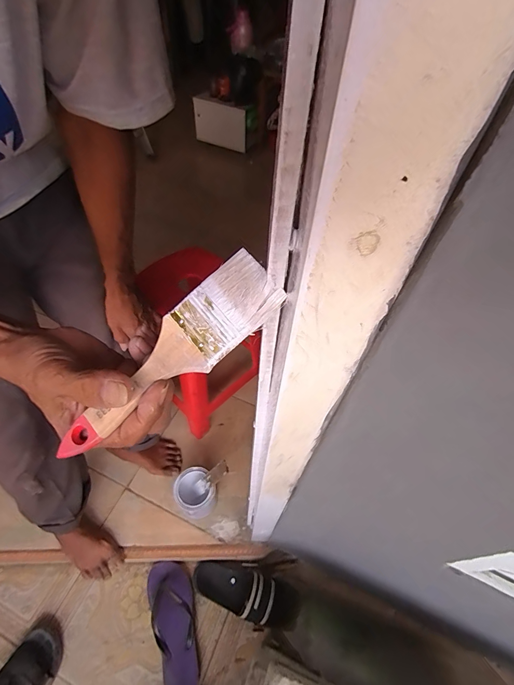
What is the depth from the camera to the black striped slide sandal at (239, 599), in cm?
85.0
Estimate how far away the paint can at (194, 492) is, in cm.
90.4
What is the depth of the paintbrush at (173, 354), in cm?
21.4
